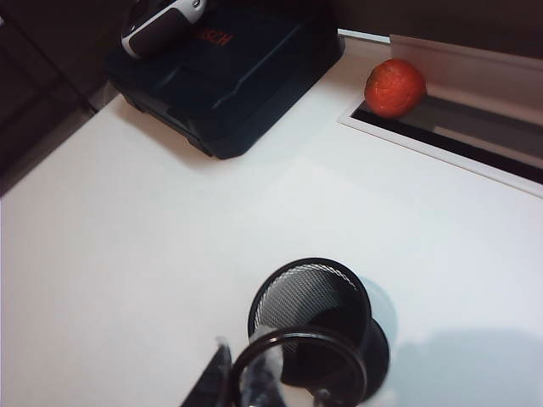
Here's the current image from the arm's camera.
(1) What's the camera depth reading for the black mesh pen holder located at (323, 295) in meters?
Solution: 0.346
